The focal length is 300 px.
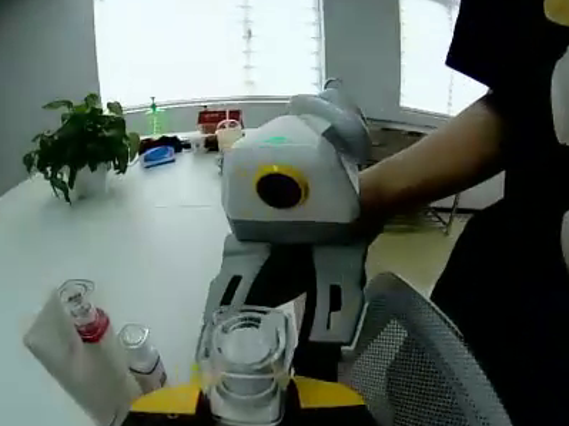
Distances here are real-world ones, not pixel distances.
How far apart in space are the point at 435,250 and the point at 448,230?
1.273ft

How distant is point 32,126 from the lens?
1901 millimetres

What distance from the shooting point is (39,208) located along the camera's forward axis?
0.77m

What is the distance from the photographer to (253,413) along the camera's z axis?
0.267 ft

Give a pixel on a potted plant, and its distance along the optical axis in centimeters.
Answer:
(81, 146), 72.0 centimeters

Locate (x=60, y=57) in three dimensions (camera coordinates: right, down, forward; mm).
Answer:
(-1763, -1391, 1756)

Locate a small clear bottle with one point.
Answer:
(143, 356)

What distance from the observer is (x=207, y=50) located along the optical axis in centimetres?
207.9

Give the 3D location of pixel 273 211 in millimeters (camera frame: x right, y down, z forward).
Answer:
(-6, -1, 163)

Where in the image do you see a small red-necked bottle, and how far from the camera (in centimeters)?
(84,317), 21.5 centimeters

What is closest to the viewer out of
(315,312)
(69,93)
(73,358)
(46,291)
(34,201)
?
(315,312)

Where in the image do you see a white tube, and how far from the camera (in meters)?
(74, 362), 0.180 meters

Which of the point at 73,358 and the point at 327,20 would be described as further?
the point at 327,20

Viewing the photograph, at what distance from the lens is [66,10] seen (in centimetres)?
159.5

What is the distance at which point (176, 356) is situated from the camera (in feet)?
1.14

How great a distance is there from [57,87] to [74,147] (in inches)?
75.94

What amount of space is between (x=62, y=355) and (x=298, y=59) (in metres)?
2.47

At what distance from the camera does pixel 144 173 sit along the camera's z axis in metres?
1.06

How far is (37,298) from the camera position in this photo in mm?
404

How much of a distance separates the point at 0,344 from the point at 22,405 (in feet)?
0.49

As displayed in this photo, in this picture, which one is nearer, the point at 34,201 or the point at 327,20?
the point at 34,201
